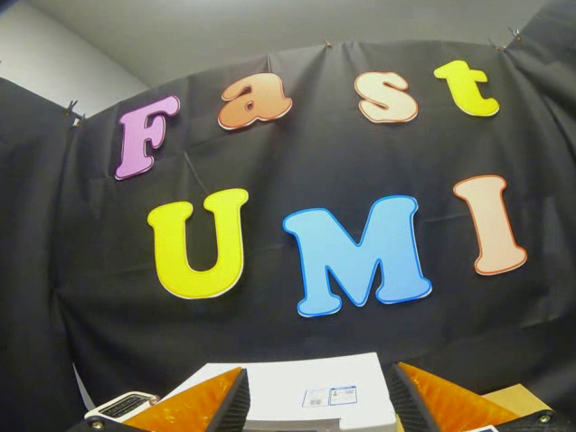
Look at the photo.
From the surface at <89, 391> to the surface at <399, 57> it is 64.9 inches.
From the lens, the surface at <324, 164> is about 30.1 inches away.
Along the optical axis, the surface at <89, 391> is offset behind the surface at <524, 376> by 4.6 inches.
